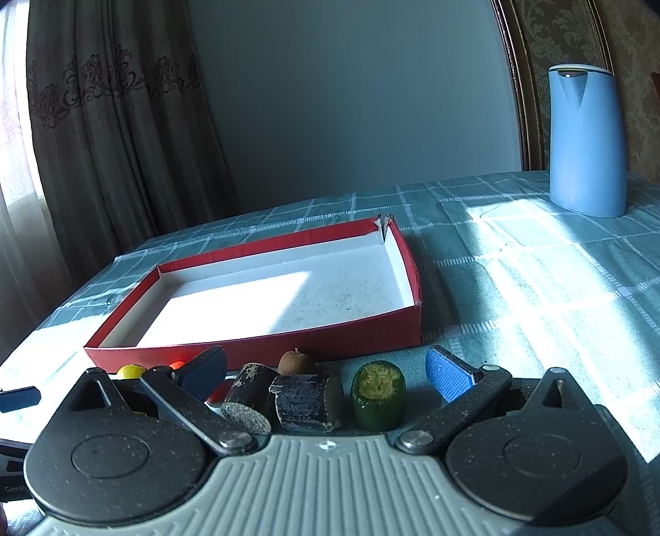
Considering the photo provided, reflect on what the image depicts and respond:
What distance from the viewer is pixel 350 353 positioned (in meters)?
0.211

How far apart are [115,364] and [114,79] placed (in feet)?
3.565

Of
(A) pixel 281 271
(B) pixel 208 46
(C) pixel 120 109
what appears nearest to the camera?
(A) pixel 281 271

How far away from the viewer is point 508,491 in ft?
0.119

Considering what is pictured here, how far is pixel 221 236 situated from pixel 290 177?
2.568ft

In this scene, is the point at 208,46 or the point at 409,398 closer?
the point at 409,398

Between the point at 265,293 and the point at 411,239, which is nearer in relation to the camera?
the point at 265,293

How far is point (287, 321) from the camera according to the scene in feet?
0.899

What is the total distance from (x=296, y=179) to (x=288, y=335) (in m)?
1.146

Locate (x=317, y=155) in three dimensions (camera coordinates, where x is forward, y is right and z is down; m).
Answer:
(1.166, -0.039, -0.477)

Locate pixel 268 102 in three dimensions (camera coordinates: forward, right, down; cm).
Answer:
(111.6, -24.1, -71.2)

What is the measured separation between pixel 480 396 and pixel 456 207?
42.5 centimetres

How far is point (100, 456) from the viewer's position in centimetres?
4.1

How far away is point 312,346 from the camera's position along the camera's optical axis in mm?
206

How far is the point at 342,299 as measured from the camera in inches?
11.24

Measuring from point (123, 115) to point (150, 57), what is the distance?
0.336 meters

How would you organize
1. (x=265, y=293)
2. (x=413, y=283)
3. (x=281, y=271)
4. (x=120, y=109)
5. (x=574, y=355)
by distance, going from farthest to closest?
1. (x=120, y=109)
2. (x=281, y=271)
3. (x=265, y=293)
4. (x=413, y=283)
5. (x=574, y=355)

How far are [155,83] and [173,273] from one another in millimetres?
1091

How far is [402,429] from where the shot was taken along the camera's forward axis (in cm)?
15.3

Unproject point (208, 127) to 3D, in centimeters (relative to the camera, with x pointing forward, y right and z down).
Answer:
(121.9, -54.2, -67.6)

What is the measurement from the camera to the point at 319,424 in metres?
0.151

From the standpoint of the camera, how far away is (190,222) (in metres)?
1.196

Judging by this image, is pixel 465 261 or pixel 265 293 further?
pixel 265 293
